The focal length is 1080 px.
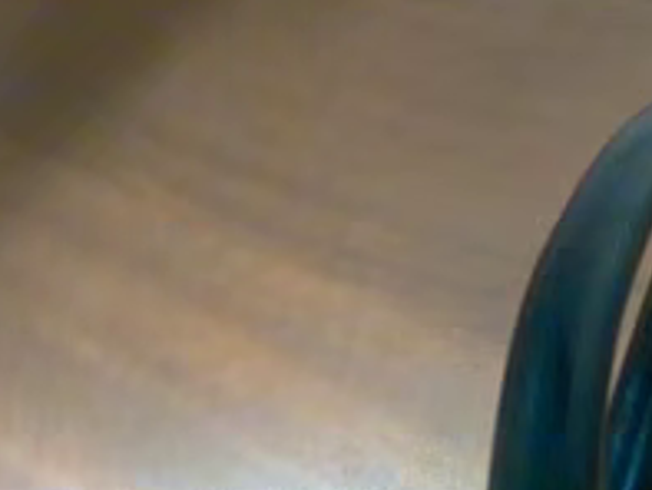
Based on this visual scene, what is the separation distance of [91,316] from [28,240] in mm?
101

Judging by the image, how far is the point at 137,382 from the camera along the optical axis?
0.678 m

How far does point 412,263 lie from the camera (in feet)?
1.811

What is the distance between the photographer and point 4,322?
0.788 m

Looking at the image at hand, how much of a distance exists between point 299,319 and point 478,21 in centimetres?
18.5

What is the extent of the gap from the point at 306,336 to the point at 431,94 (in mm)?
144

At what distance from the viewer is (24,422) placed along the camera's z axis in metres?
0.744

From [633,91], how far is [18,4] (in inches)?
22.12

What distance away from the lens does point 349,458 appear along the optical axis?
552mm

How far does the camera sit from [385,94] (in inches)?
23.40

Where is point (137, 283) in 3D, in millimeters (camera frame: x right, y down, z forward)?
(-108, 22, 702)

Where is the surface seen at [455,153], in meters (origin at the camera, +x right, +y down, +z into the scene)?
(0.066, -0.047, 0.550)

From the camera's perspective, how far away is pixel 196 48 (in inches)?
28.37

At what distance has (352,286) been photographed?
578 mm

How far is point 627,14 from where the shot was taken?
494mm

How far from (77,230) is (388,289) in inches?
10.90

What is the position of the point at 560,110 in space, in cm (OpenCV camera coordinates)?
(11.3, -6.5, 51.0)
